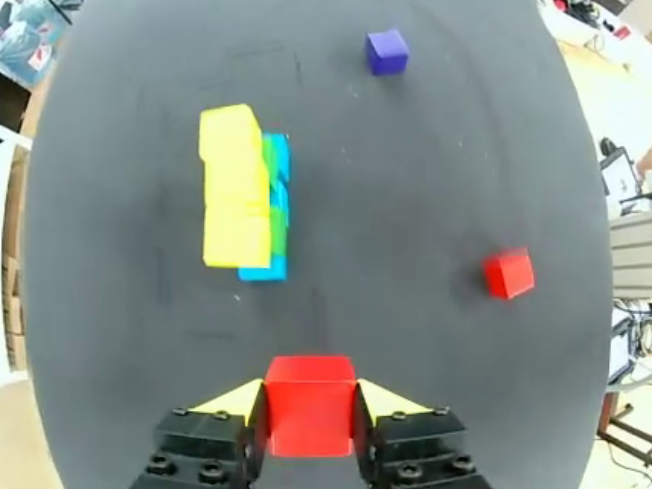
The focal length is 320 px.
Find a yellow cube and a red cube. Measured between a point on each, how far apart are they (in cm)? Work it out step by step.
Yellow cube: pixel (235, 233), depth ≈ 16.5 cm
Red cube: pixel (509, 271), depth ≈ 21.5 cm
Gap across the image ≈ 19.6 cm
Depth gap = 21.5 − 16.5 = 5.0 cm
Distance = √(gap across the image² + depth gap²) = √(19.6² + 5.0²) = 20.2 cm
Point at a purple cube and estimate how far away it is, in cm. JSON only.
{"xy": [387, 51], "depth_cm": 22.7}
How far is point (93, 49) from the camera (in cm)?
27.9
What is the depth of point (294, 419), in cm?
10.0
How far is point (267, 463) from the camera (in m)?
0.24
